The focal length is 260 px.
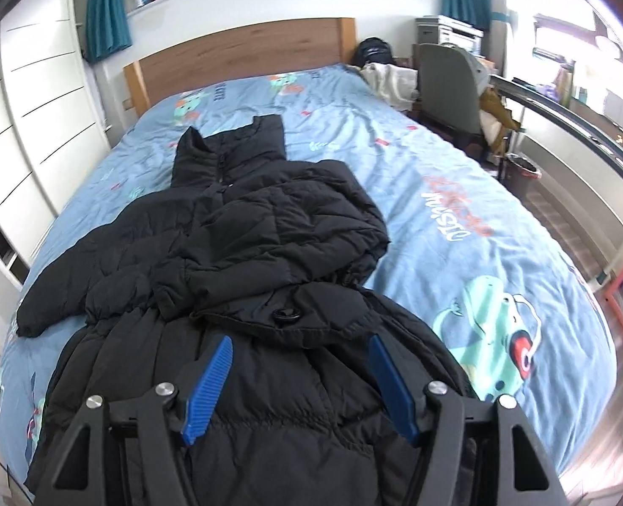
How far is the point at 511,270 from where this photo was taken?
33.2 cm

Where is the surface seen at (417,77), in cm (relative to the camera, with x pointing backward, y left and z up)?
(-119.7, -63.9, 105.1)

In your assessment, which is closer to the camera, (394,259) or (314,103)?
(394,259)

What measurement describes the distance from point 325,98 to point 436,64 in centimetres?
61.4

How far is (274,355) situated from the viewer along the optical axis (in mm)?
220

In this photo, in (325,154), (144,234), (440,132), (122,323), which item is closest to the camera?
(122,323)

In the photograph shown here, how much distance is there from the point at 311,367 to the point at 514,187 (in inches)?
66.23

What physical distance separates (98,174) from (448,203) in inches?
51.06

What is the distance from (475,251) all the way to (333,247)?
24.9 centimetres

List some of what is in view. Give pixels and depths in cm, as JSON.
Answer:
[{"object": "bed", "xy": [452, 187], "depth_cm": 49.6}, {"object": "headboard", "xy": [237, 52], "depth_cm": 123.8}, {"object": "black puffer coat", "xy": [237, 246], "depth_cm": 30.8}]

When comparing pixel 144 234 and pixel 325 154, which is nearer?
pixel 144 234

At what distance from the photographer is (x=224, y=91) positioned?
1204 mm

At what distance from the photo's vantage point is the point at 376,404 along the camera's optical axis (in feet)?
0.68

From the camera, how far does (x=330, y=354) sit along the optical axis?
0.783 ft

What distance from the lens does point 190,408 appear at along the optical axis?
62 millimetres

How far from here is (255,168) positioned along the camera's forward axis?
0.52 m

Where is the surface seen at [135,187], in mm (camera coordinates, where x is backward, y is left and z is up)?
(-633, 519, 207)

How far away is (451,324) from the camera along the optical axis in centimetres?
28.3
